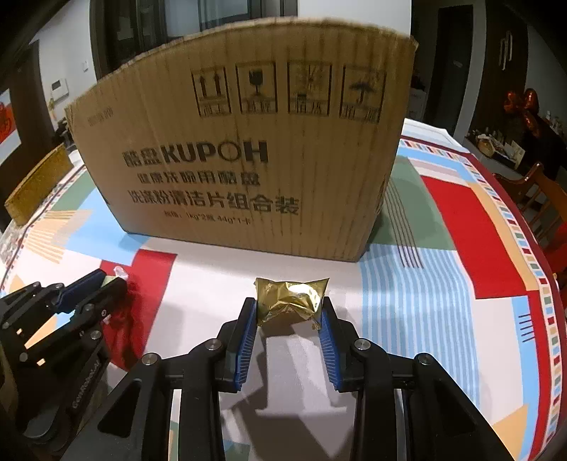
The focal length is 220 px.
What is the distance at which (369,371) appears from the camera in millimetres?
60

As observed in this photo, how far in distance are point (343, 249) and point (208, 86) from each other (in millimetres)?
128

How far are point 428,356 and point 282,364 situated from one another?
83mm

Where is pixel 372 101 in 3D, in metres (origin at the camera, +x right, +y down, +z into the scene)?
(0.034, -0.057, 0.069)

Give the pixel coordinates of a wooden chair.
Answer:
(542, 199)

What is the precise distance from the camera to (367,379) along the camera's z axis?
0.187 feet

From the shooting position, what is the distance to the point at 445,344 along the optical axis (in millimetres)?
112

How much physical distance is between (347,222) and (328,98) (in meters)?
0.073

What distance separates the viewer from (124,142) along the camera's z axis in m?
0.099

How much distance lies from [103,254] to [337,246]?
0.229 meters

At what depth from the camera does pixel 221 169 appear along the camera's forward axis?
11.0 centimetres

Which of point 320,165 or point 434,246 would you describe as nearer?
point 320,165

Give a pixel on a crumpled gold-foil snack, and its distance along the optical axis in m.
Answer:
(289, 300), 0.109 m

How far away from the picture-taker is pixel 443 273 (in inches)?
5.87

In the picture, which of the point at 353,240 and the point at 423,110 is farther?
the point at 423,110

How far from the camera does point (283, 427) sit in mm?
91

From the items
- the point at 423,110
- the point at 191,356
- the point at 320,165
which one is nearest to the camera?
the point at 191,356

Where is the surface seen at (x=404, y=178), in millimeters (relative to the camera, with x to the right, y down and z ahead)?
(150, -84, 240)

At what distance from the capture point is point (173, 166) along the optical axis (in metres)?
0.112
